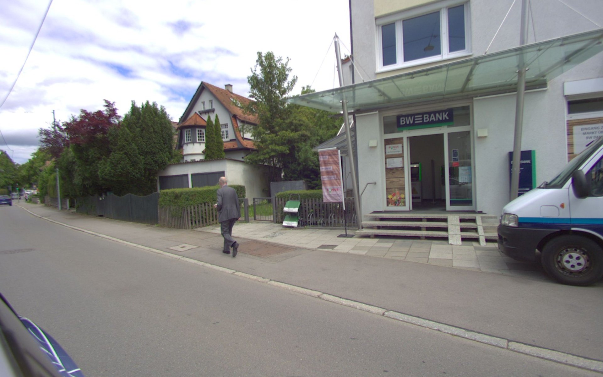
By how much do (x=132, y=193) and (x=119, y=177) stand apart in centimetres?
140

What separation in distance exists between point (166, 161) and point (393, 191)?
13.4 metres

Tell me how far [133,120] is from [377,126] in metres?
13.5

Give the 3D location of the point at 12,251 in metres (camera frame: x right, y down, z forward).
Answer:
(-7.38, 1.61, 8.12)

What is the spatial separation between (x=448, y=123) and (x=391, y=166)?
189cm

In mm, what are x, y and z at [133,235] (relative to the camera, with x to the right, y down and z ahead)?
(-5366, 1543, 10293)

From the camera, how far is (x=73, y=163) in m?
19.2

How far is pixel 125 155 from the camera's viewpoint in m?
16.1

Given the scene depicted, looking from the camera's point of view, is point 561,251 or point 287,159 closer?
point 561,251

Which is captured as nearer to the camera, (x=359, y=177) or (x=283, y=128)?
(x=359, y=177)

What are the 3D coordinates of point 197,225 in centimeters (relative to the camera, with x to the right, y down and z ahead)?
(-347, 129, 1095)

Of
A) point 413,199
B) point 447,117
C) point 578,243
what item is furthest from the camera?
point 413,199

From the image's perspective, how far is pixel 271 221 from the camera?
11.1 metres

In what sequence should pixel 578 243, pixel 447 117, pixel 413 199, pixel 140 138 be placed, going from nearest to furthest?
pixel 578 243 → pixel 447 117 → pixel 413 199 → pixel 140 138

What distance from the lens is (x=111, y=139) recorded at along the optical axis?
1564 cm

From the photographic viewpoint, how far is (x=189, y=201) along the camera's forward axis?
35.7ft

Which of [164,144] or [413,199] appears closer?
[413,199]

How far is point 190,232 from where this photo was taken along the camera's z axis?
32.6 ft

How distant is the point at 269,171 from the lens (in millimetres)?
19649

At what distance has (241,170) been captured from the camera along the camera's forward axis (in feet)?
57.9

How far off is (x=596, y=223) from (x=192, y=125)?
2721 centimetres

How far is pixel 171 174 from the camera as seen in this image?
1832 cm

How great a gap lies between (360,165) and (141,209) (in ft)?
32.5
